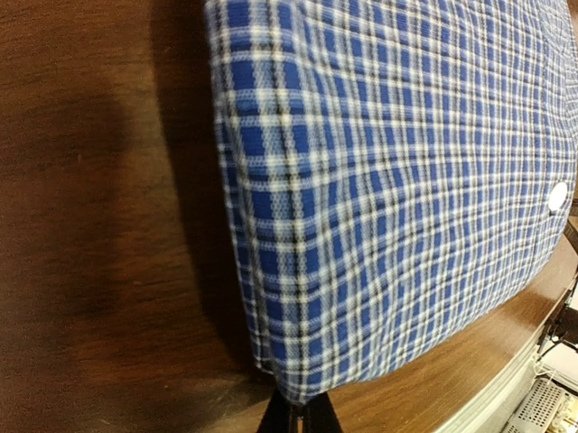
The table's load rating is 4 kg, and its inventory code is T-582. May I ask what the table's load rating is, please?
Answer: 4 kg
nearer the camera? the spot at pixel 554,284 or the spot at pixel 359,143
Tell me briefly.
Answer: The spot at pixel 359,143, I think.
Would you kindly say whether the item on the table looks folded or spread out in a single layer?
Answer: Folded
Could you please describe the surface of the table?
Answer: The table has a brown wood-grain surface.
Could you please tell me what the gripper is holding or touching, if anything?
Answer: A piece of fabric
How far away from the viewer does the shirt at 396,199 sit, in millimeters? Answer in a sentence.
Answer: The depth is 73 mm.
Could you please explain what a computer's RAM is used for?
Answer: RAM temporarily stores the data and programs that a computer is actively using.
